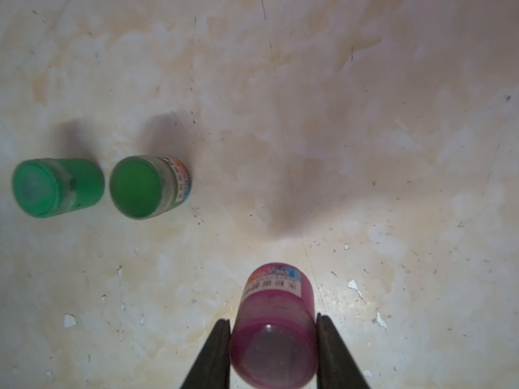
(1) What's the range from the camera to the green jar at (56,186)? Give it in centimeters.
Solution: 14.1 centimeters, roughly.
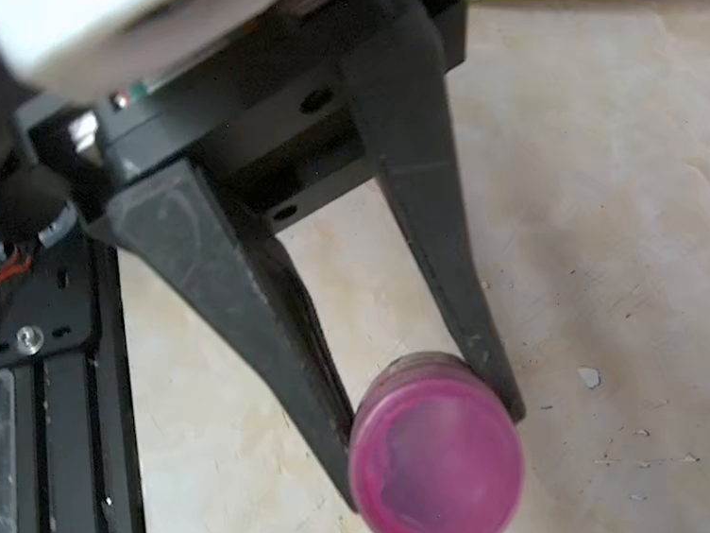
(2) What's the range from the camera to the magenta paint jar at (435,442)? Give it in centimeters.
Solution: 11.8 centimeters, roughly.
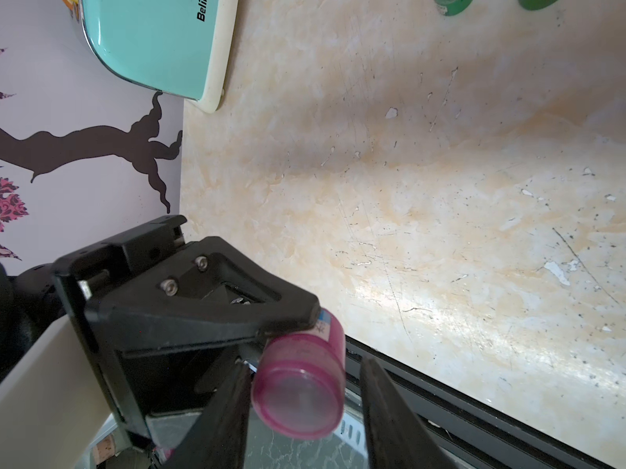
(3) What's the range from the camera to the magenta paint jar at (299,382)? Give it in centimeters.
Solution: 8.7 centimeters, roughly.
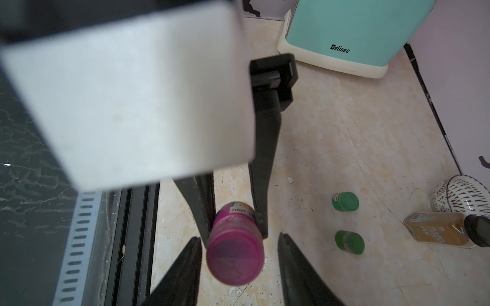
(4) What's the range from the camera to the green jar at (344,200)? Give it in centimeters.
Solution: 32.4 centimeters, roughly.
